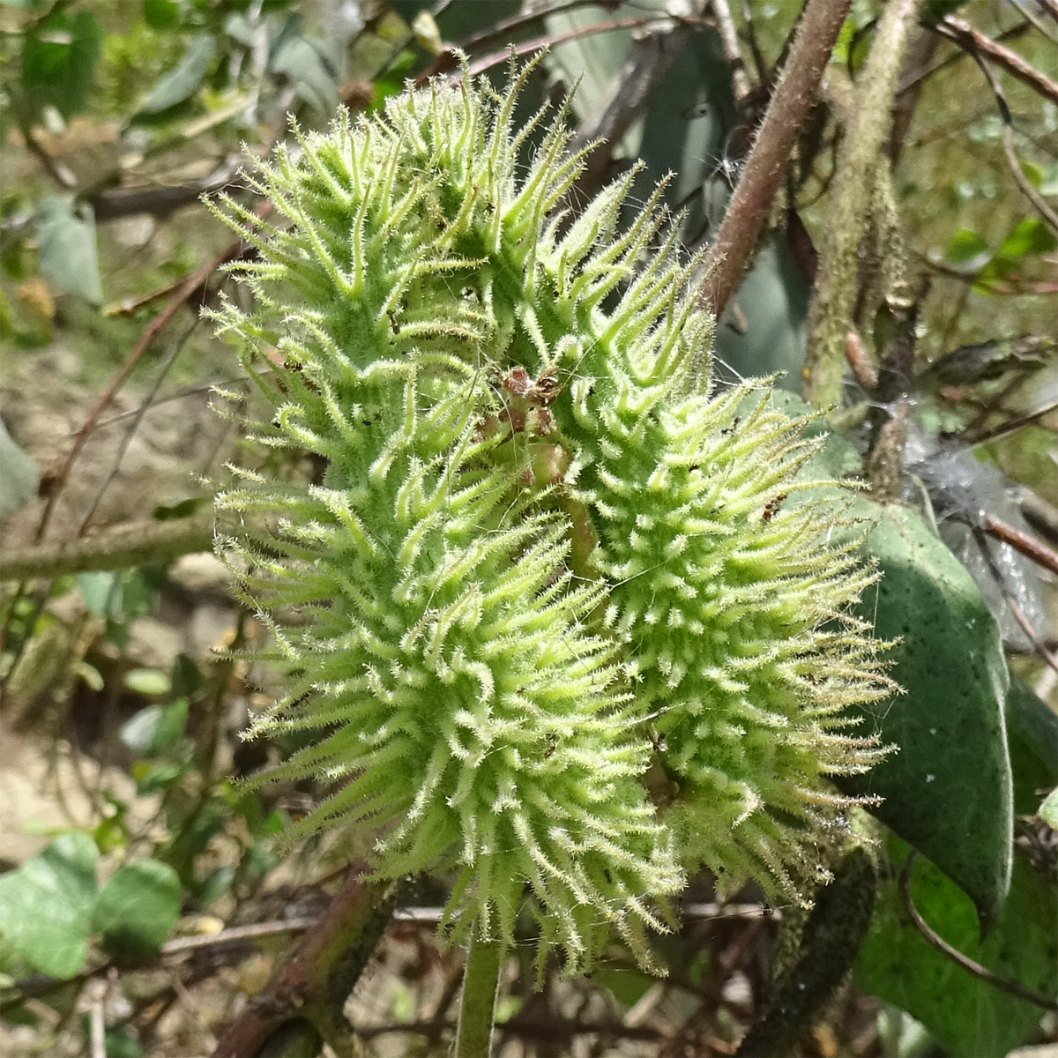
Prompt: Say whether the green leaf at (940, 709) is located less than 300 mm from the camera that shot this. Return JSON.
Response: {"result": true}

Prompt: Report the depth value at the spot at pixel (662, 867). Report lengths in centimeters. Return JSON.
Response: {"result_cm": 13.1}

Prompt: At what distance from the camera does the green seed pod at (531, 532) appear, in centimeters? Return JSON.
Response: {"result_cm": 13.3}

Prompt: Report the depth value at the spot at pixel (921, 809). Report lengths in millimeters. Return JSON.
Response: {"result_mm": 146}

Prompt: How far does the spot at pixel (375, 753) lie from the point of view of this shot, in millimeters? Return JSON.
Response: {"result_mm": 126}

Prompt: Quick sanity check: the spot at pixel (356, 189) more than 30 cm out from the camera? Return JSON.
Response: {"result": false}

